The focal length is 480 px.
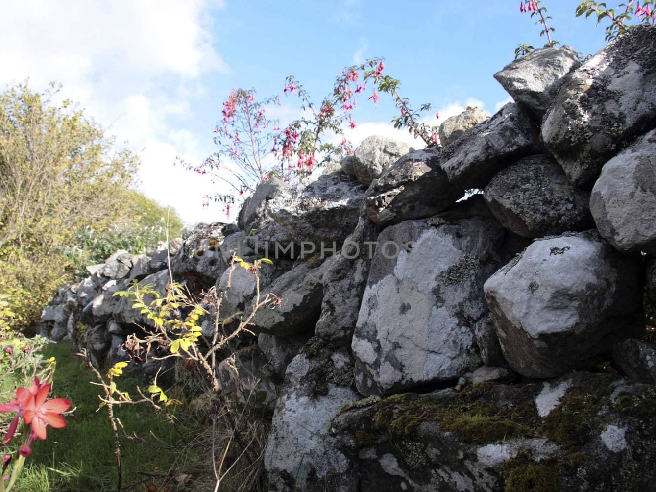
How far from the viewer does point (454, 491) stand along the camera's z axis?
6.83 ft

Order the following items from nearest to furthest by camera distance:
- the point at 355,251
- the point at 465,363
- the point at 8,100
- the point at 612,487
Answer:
the point at 612,487 → the point at 465,363 → the point at 355,251 → the point at 8,100

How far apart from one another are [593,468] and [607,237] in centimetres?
92

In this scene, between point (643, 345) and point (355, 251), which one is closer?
point (643, 345)

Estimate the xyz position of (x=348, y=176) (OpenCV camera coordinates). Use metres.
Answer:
(0.16, -0.56, 3.90)

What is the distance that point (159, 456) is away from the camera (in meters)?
3.28

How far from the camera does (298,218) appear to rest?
144 inches

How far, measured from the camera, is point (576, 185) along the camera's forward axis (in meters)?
2.40

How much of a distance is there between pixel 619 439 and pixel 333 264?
1.91 m

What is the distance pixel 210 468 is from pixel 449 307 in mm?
1719

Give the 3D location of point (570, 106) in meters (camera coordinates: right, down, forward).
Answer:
(1.13, -0.65, 2.30)

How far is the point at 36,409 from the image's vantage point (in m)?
1.16

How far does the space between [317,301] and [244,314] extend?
629 millimetres

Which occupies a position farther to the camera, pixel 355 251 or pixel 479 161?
pixel 355 251

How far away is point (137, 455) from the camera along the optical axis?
334 centimetres

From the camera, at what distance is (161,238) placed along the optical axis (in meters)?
11.6

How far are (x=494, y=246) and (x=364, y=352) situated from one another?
95cm

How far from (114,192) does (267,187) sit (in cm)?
914

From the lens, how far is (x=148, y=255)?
7227mm

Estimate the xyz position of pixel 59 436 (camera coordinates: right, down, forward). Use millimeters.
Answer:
(-2199, 1563, 3835)

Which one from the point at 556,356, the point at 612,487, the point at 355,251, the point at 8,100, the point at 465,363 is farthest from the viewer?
the point at 8,100

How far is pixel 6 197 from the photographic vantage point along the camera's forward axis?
10317 millimetres

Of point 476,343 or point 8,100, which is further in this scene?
point 8,100
